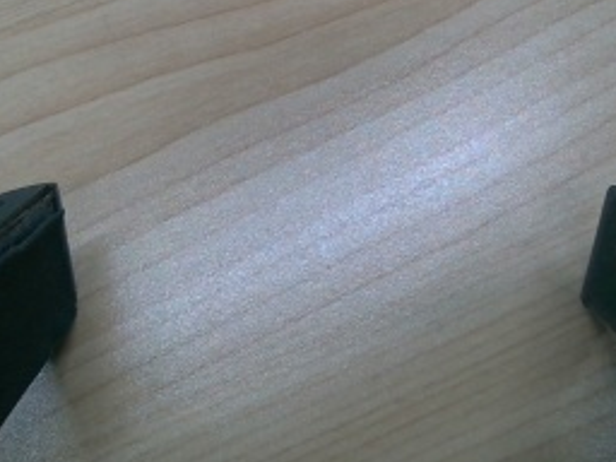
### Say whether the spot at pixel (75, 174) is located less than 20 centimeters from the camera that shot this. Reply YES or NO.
YES.

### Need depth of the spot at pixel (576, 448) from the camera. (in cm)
10.1 centimeters.

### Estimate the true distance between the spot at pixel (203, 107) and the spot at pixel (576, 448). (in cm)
10.3 centimeters.

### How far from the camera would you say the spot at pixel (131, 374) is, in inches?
4.0 inches.

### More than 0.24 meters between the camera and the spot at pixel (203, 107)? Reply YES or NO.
NO.

